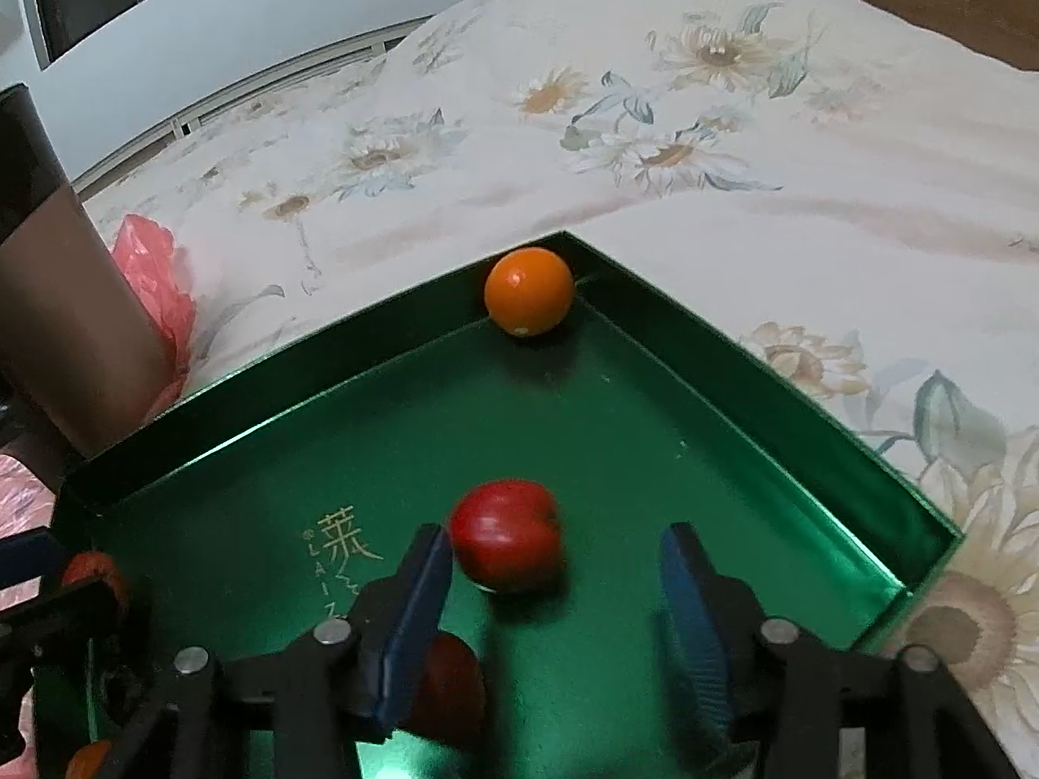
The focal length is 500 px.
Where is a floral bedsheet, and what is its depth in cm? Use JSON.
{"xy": [975, 255], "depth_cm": 20.9}
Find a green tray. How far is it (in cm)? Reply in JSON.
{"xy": [286, 488], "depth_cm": 18.1}
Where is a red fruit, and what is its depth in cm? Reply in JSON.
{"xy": [503, 528], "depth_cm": 12.5}
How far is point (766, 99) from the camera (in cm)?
36.8
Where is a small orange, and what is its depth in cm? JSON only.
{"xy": [530, 285], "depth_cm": 21.0}
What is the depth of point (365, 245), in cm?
29.9
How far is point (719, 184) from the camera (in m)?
0.30
